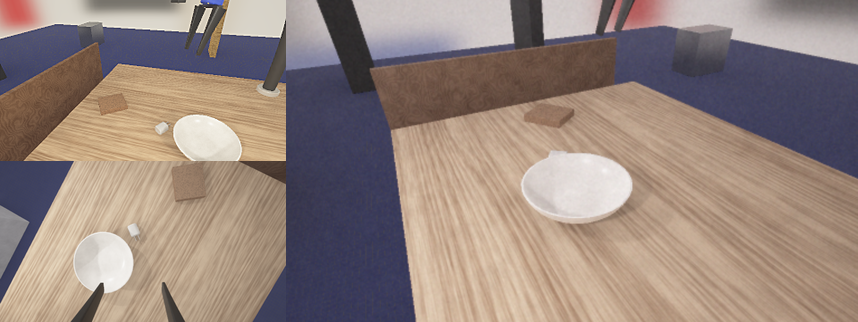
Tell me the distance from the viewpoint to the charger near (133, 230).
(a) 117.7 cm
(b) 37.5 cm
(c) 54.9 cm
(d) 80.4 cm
b
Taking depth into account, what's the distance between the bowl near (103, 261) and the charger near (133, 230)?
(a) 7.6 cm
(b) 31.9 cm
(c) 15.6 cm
c
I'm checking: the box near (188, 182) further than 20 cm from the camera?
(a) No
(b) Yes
b
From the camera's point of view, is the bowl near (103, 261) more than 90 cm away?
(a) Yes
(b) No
b
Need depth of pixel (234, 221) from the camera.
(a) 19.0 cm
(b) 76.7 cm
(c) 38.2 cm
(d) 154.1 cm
c
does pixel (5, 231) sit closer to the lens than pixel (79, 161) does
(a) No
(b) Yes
a
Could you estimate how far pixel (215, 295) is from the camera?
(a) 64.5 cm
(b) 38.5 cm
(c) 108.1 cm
b
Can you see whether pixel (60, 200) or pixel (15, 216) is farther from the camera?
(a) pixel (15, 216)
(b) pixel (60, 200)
a
